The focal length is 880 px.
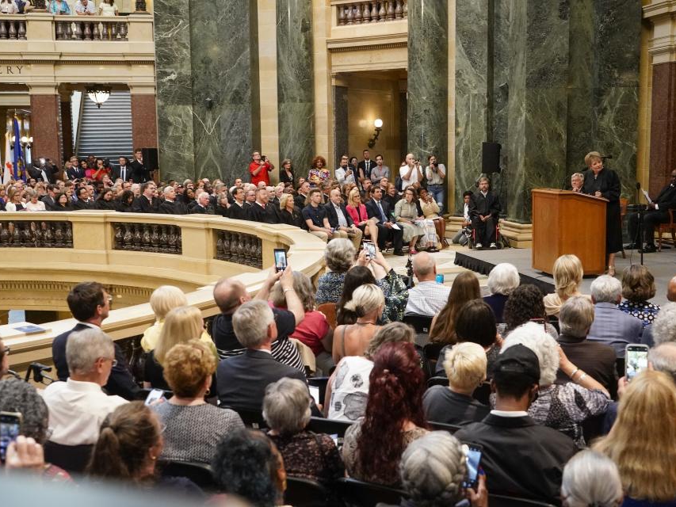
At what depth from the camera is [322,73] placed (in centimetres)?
2213

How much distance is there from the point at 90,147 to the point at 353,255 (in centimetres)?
2847

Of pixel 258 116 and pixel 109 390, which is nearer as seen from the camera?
pixel 109 390

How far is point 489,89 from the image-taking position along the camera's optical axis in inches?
697

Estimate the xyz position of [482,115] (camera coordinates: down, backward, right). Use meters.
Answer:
(-2.78, -17.70, 2.90)

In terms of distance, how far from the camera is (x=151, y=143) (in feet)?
89.1

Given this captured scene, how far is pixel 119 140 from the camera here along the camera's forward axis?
33.9m

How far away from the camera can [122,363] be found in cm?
489

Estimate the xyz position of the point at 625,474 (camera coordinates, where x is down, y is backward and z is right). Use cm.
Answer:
(80, -317, 104)

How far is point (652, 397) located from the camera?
10.3ft

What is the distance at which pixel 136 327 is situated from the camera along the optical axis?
683cm

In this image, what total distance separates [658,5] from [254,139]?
29.6 feet

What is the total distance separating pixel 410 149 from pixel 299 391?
1634cm

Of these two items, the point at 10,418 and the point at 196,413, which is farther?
the point at 196,413

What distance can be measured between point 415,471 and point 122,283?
42.8 ft

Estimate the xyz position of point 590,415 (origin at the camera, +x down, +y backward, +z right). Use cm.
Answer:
(74, -404, 116)

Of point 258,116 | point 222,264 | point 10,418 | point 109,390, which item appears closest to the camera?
point 10,418

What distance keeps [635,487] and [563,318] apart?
169 centimetres

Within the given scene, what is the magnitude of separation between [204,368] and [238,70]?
54.5 ft

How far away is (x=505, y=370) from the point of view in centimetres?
351

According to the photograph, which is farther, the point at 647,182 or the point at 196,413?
the point at 647,182

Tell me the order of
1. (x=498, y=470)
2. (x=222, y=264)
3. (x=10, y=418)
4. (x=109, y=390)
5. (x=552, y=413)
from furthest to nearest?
(x=222, y=264) → (x=109, y=390) → (x=552, y=413) → (x=498, y=470) → (x=10, y=418)

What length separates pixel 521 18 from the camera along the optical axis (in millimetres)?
14901
